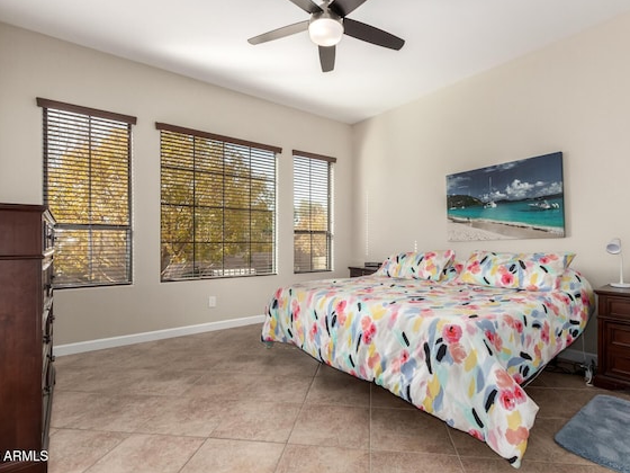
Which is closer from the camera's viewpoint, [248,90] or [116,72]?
[116,72]

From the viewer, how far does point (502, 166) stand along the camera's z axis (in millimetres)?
3517

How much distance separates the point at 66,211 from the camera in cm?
335

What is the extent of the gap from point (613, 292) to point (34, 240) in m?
3.39

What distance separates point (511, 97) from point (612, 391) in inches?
107

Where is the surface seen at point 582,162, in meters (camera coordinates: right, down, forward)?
(2.31, -0.64, 2.98)

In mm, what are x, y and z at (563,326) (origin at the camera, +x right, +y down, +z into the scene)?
(1663, 599, 2316)

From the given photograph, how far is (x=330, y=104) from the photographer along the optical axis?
4701mm

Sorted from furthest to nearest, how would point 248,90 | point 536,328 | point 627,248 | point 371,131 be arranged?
point 371,131
point 248,90
point 627,248
point 536,328

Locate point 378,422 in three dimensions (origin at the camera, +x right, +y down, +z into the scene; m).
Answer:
(0.37, 1.07, 2.04)

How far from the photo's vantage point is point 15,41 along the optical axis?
3.15m

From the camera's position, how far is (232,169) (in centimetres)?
438

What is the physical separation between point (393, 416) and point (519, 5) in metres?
3.10

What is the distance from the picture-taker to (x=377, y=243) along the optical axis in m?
5.00

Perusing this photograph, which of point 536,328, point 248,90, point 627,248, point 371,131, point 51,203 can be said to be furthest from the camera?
point 371,131

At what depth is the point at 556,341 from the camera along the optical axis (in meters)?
2.22

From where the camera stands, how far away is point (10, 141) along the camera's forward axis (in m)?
3.12

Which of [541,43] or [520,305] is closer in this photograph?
[520,305]

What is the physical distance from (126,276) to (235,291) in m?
1.20

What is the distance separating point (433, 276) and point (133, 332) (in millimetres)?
3072

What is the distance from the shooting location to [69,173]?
11.1ft

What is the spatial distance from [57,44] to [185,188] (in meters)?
1.65

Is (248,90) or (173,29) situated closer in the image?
(173,29)
